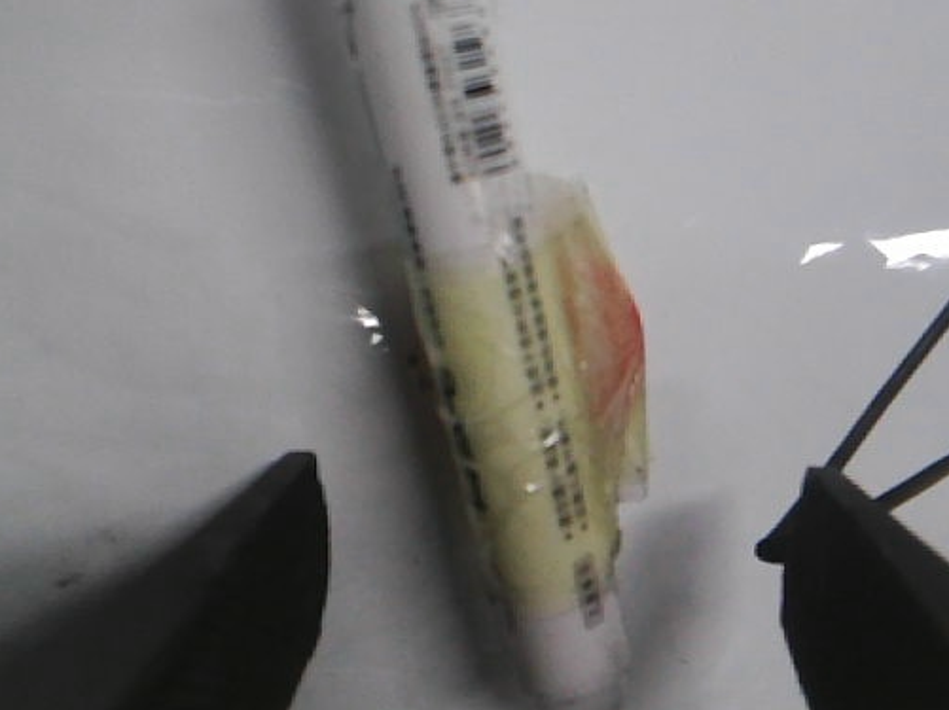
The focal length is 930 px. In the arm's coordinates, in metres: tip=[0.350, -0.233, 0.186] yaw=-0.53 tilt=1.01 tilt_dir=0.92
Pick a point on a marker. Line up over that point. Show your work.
Marker: pixel (527, 317)
Spot straight below the gripper: (556, 530)
Error right in the picture ≈ -0.010 m
Error up in the picture ≈ 0.013 m
Picture right, in the arm's axes = (cos(yaw), sin(yaw)) = (cos(-0.53), sin(-0.53)) = (0.863, -0.506)
Picture up, in the arm's axes = (-sin(yaw), cos(yaw)) = (0.506, 0.863)
Move = error right × picture right + error up × picture up = -0.010 × (0.863, -0.506) + 0.013 × (0.506, 0.863) = (-0.002, 0.016) m
Goal = tip + move = (0.350, -0.233) + (-0.002, 0.016) = (0.348, -0.217) m
Distance to move = √((-0.002)² + 0.016²) = 0.016 m
Lined up already (within 0.02 m)? 0.016 < 0.02, so yes
